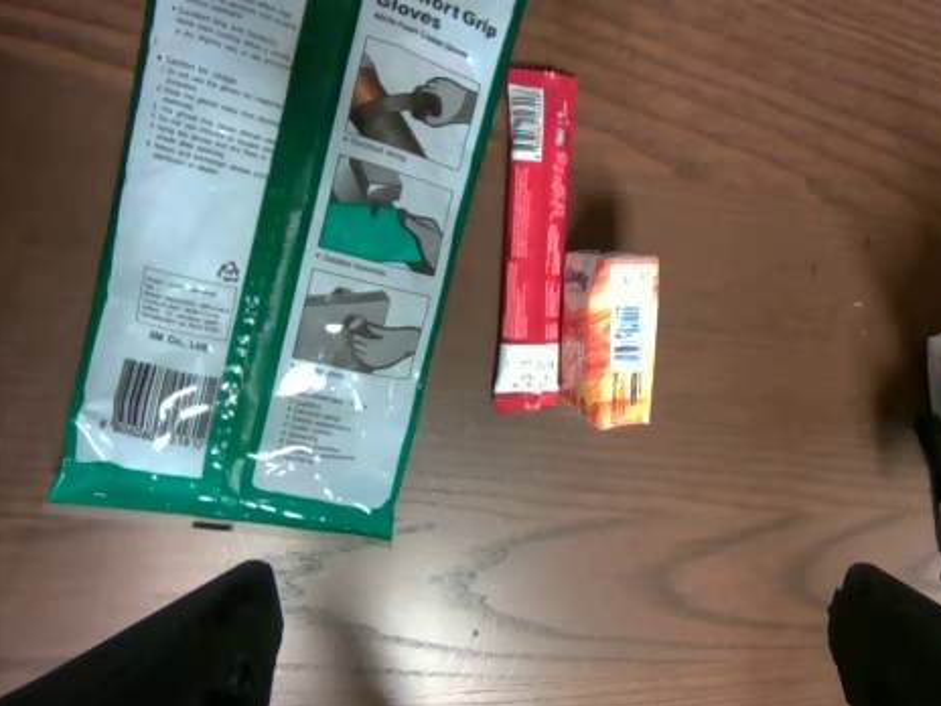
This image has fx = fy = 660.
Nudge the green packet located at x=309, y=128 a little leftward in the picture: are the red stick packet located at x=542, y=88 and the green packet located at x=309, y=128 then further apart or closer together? further apart
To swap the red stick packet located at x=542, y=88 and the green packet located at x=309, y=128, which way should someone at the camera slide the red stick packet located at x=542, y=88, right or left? left
